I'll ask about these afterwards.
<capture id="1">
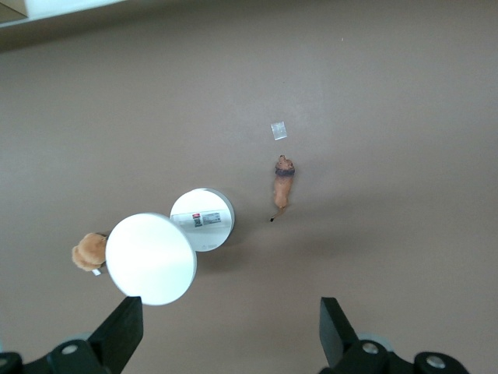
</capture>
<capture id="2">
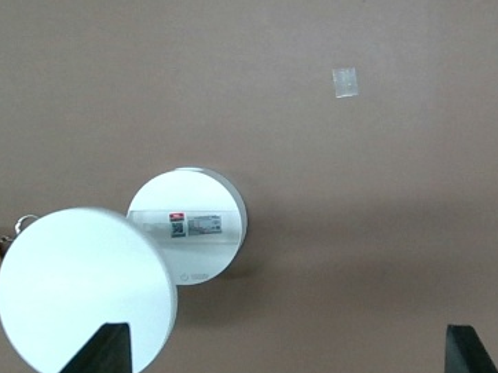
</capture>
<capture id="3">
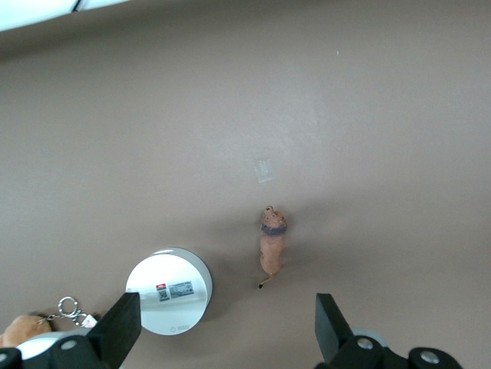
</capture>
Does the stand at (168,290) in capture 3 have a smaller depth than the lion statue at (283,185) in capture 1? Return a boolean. True
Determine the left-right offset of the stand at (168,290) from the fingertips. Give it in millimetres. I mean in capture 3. left by 104
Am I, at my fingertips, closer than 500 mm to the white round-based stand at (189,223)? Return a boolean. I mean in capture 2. True
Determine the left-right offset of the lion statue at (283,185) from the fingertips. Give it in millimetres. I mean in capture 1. right by 65
